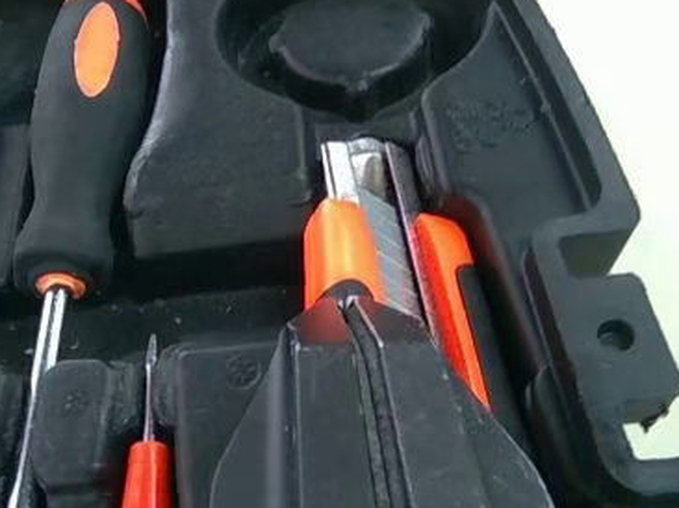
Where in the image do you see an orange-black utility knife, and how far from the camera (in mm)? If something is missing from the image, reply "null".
388,240, 120 mm
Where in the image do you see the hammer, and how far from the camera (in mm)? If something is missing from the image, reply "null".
null
